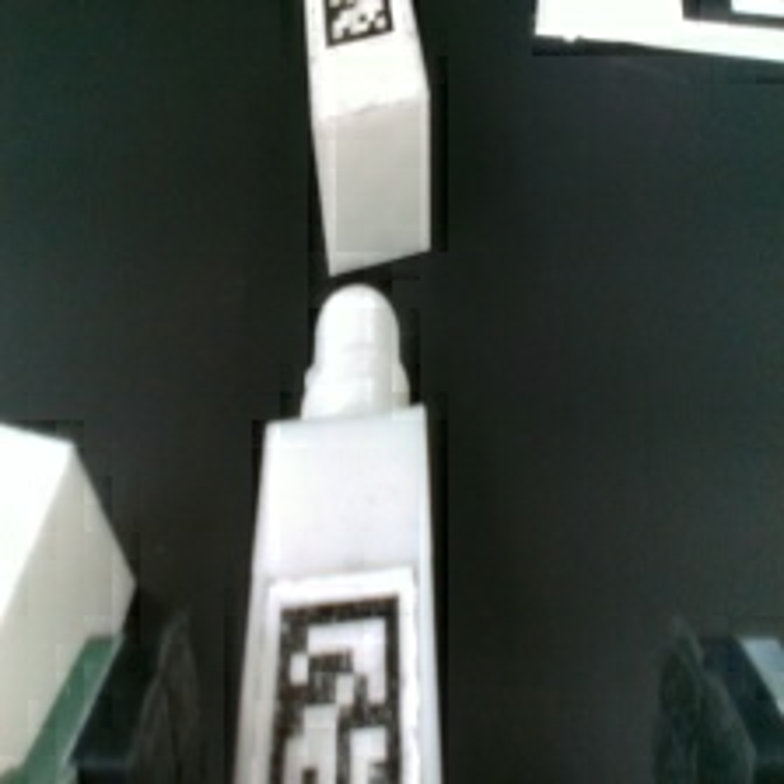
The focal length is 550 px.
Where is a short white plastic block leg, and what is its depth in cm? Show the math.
Location: (369, 82)
Edges: (316, 137), (428, 130)
Size in the image = √((428 − 316)² + (137 − 130)²) = 112 px
Physical size ≈ 2.9 cm
Distance = focal length × physical size / size in the image = 550 × 2.9 / 112 = 14.2 cm
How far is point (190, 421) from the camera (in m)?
0.145
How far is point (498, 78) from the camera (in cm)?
19.3
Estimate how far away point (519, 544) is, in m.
0.125
